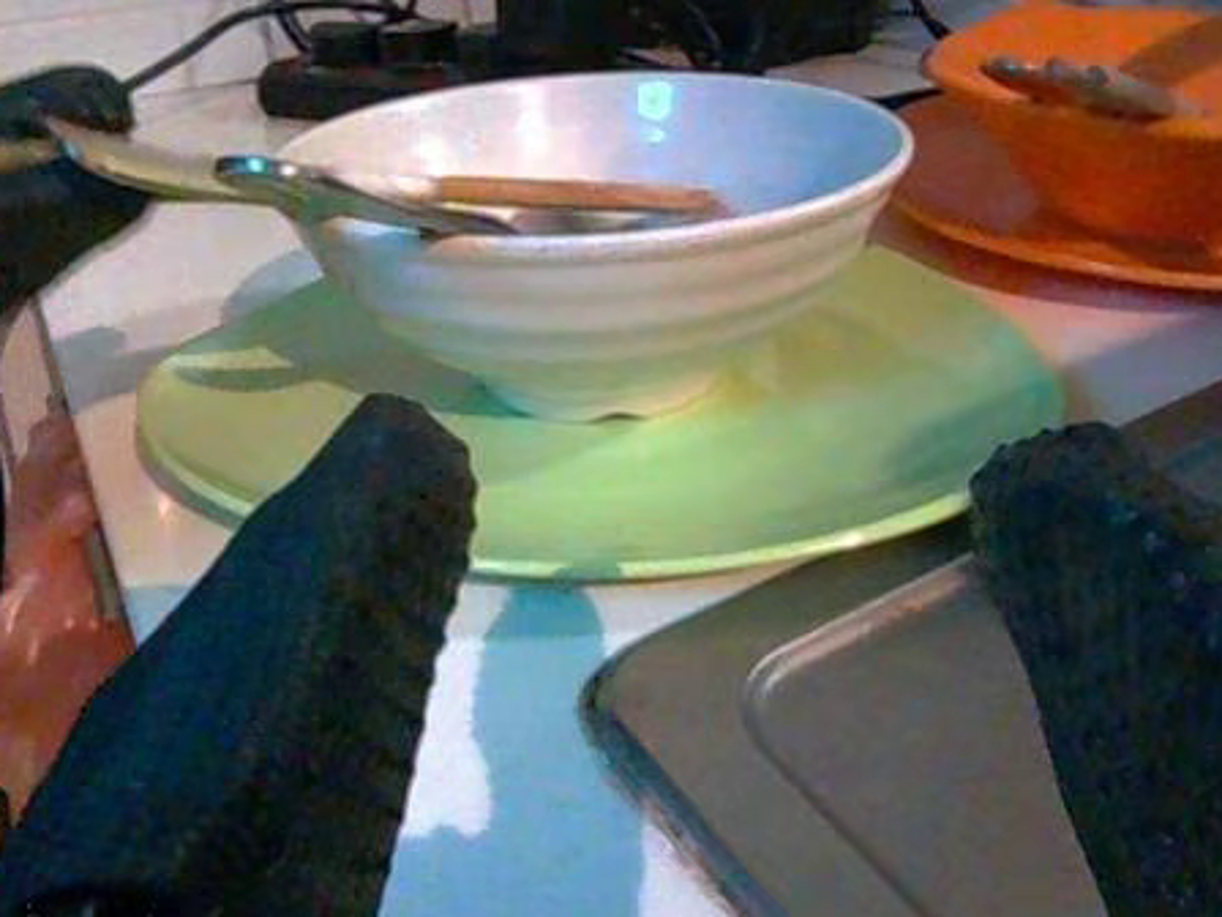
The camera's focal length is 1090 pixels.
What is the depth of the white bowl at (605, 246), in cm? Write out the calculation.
Actual size ≈ 12.2 cm
Edge pixels: (309, 246), (860, 246)
Apparent size = 860 − 309 = 551 px
Distance = focal length × actual size / apparent size = 1090 × 12.2 / 551 = 24.1 cm
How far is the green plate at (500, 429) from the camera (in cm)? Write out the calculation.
Actual size ≈ 22.3 cm
Edge pixels: (147, 452), (1058, 394)
Apparent size = √((1058 − 147)² + (452 − 394)²) = 913 px
Distance = focal length × actual size / apparent size = 1090 × 22.3 / 913 = 26.6 cm
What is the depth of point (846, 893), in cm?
16.1
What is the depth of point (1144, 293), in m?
0.350
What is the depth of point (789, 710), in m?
0.194
